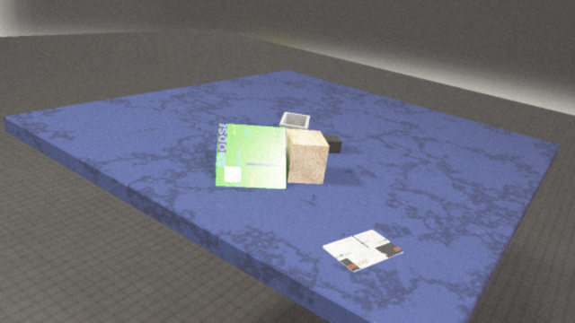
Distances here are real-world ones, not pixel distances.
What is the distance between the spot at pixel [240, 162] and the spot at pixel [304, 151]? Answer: 9.5 cm
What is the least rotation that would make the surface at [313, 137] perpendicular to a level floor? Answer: 90°
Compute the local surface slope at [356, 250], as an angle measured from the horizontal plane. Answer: 0°
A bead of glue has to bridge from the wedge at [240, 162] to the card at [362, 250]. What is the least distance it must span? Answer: 14.1 cm
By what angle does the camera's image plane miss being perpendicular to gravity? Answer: 67°
